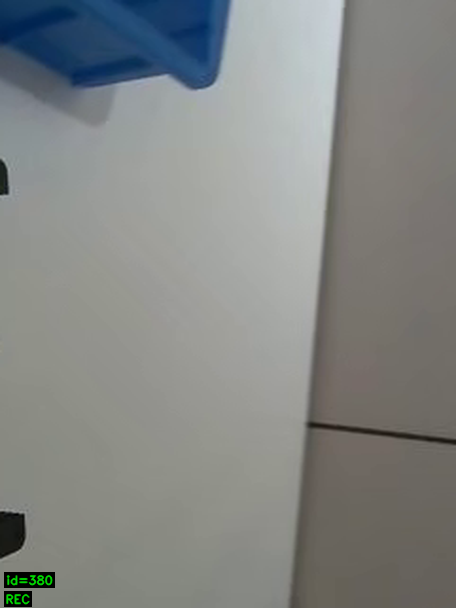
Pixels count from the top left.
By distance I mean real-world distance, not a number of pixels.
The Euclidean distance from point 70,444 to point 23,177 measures 5.2 inches.
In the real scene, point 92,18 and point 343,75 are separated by 14.3 inches, point to point.
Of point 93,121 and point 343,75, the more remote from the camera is point 343,75.
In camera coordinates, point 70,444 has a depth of 14.5 inches.
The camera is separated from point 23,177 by 13.5 inches.
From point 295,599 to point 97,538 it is 9.2 inches.
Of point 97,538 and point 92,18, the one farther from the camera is point 97,538.
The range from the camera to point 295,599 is 22.0 inches.
